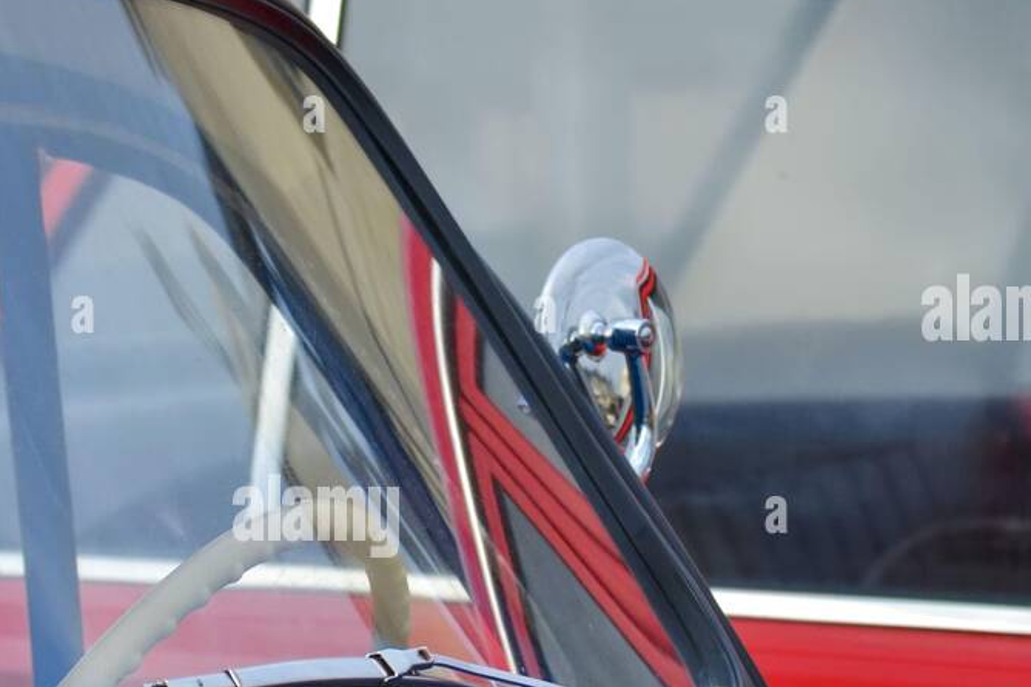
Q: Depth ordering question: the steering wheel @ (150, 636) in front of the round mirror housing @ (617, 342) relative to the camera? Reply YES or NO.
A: YES.
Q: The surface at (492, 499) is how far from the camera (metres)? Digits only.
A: 2.191
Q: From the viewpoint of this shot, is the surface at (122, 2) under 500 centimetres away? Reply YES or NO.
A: YES.
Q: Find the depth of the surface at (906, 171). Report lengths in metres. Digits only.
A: 3.157
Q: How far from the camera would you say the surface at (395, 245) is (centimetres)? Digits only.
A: 224.6
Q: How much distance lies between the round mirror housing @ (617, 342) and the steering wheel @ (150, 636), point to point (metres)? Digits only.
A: 0.526
